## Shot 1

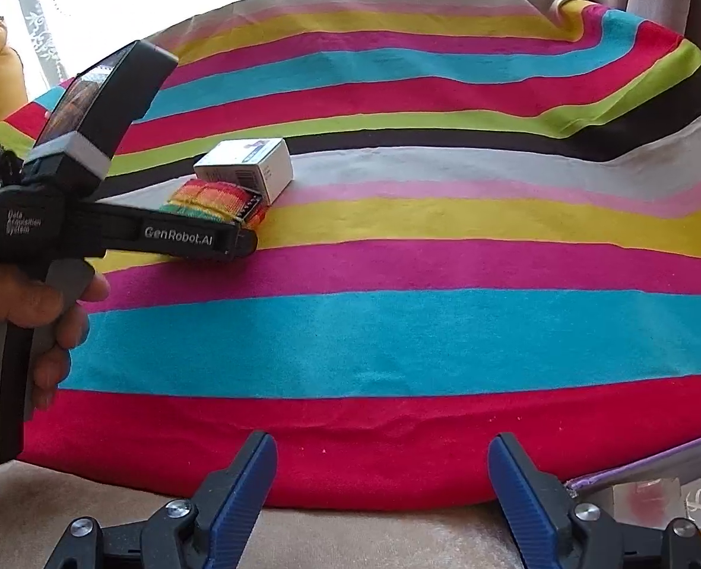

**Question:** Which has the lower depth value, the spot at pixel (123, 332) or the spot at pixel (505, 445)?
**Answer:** It's the spot at pixel (505, 445).

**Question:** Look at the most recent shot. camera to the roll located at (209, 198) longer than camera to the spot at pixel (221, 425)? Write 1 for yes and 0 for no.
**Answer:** 1

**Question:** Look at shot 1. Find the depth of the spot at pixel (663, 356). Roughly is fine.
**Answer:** That's 153 mm.

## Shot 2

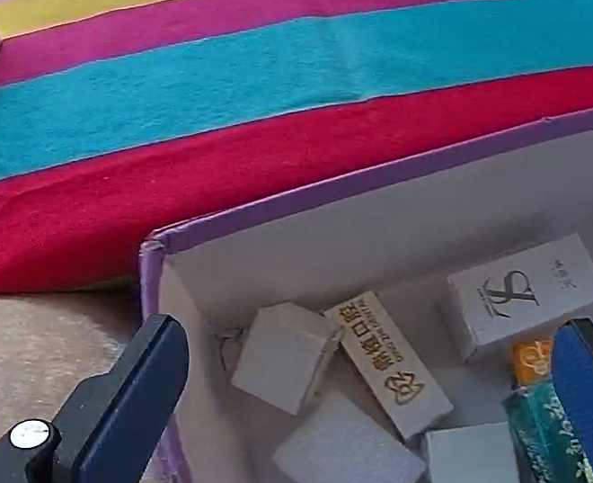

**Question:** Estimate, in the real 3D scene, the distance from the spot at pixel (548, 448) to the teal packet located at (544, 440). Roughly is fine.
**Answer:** Straight line: 4 mm.

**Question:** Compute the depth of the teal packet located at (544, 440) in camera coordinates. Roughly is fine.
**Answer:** Depth: 210 mm.

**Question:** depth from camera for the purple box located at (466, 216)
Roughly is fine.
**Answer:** 263 mm from the camera.

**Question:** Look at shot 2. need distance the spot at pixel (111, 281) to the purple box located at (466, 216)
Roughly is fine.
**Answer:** Around 168 mm.

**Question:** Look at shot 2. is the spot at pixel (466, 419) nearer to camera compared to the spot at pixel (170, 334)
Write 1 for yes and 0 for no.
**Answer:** 0

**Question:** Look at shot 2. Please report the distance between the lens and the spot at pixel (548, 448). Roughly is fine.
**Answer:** Around 208 mm.

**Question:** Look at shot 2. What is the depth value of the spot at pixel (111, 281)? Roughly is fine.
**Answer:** Roughly 221 mm.

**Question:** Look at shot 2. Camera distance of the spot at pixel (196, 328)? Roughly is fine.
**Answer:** About 245 mm.

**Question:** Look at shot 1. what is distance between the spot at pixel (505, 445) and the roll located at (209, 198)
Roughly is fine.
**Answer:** Close to 227 mm.

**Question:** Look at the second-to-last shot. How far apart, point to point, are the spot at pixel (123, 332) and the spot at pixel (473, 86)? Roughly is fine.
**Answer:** I get 433 mm.

